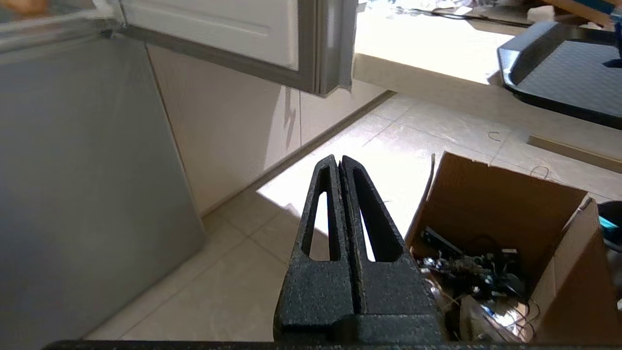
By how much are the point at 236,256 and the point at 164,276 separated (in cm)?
25.2

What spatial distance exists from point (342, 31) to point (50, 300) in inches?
39.88

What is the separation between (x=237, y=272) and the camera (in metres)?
1.126

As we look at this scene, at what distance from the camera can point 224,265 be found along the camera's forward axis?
1150mm

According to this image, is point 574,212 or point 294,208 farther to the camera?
point 294,208

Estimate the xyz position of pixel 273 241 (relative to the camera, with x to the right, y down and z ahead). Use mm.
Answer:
(-151, 255, 1228)

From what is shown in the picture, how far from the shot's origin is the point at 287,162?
5.178 feet

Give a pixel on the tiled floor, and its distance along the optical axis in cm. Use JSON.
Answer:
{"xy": [243, 272], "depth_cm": 112.7}

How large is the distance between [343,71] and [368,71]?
35 mm

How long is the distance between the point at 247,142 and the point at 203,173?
0.226 metres

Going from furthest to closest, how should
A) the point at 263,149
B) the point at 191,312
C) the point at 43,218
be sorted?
the point at 263,149 → the point at 191,312 → the point at 43,218

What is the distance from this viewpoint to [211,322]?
3.282 feet

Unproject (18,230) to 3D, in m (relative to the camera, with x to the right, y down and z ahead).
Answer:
(-0.650, 0.119, 0.688)

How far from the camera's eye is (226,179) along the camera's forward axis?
1294 millimetres

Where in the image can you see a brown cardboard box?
(491, 204)

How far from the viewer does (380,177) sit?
1614mm

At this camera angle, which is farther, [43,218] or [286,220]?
[286,220]

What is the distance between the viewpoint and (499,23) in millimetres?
561

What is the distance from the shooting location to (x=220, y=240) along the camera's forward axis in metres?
1.231
